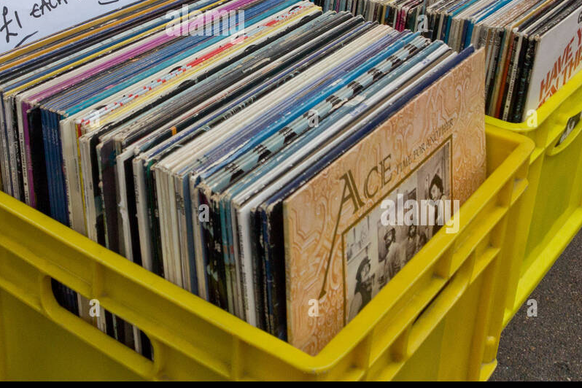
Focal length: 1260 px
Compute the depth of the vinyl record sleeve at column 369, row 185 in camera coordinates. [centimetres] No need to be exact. About 125 centimetres.
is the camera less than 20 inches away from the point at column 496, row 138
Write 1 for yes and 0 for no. 0
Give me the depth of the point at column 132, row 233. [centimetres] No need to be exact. That's 125 centimetres.
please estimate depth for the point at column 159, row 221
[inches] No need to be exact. The camera is 48 inches from the point at column 159, row 221.
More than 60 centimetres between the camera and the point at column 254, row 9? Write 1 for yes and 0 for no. 1
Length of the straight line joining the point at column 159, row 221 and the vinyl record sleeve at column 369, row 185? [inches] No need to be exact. That's roughly 8 inches.
